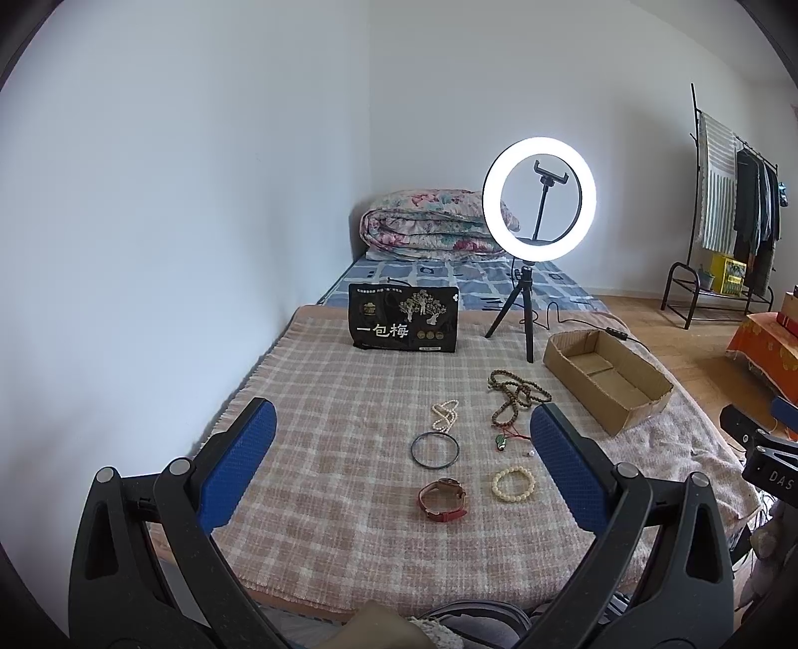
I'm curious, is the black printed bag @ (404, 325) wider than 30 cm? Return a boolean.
False
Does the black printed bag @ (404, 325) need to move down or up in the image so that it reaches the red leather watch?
down
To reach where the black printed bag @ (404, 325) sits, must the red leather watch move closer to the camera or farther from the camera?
farther
